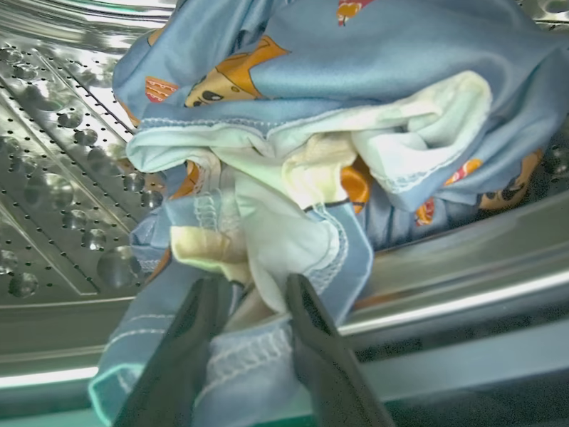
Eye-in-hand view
the clothes @ column 350, row 80 distance to camera: 11.7 cm
depth at the surface at column 311, row 170: 10.8 cm
the surface at column 268, row 167 depth from viewpoint: 11.2 cm
distance from the surface at column 311, row 170 to the clothes @ column 350, row 80: 3.5 cm
3D dist the surface at column 102, row 129 to the surface at column 43, row 23: 8.3 cm
the surface at column 43, row 23 depth estimate: 22.0 cm
distance camera to the surface at column 288, row 78: 12.4 cm
Euclidean distance the surface at column 509, row 91 to the surface at column 288, row 78: 7.1 cm
